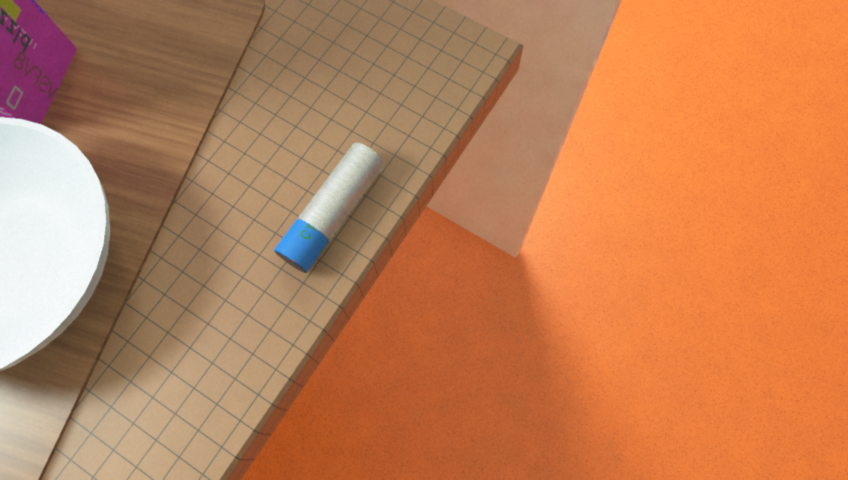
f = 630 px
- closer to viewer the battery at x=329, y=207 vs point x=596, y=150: battery at x=329, y=207
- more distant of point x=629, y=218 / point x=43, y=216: point x=629, y=218
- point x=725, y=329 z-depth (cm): 112.1
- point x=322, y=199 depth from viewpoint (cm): 28.8
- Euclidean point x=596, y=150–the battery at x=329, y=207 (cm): 104.3
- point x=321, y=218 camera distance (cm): 28.6
